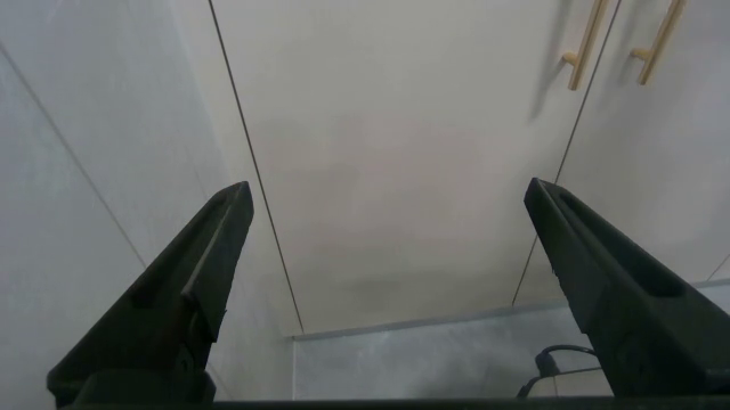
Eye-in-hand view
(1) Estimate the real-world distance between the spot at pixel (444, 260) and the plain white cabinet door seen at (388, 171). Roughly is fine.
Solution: Taking depth into account, the spot at pixel (444, 260) and the plain white cabinet door seen at (388, 171) are 21 cm apart.
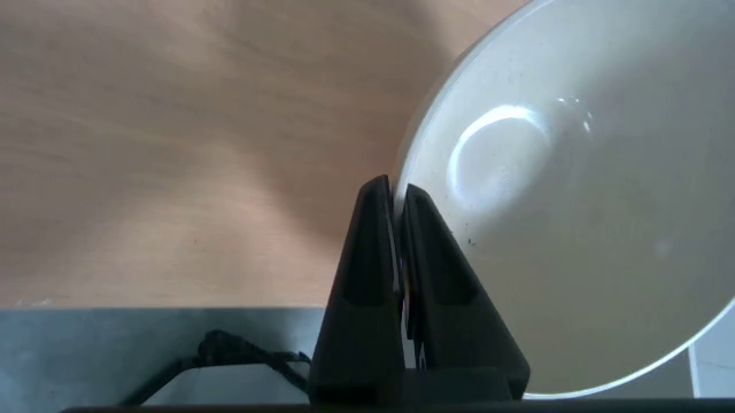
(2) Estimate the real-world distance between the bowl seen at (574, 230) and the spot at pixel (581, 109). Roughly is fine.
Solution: Taking depth into account, the bowl seen at (574, 230) and the spot at pixel (581, 109) are 6 cm apart.
